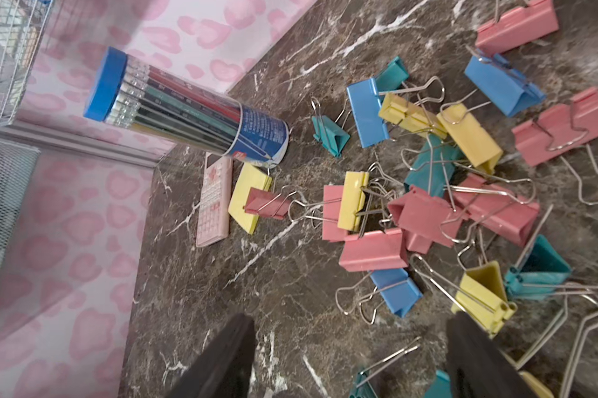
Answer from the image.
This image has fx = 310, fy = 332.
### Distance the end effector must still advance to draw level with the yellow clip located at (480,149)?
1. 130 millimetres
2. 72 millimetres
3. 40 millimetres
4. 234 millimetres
1

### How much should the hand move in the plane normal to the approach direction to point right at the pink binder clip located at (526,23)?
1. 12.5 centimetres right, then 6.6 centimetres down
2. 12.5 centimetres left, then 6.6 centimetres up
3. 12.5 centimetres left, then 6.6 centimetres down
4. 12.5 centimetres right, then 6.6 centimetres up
4

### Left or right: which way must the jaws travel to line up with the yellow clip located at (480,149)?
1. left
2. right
2

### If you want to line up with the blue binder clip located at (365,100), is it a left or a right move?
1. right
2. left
1

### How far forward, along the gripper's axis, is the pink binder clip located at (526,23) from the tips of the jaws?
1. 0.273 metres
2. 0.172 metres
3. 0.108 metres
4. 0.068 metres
2

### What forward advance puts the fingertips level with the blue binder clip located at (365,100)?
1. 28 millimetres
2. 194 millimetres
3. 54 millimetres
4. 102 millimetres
2

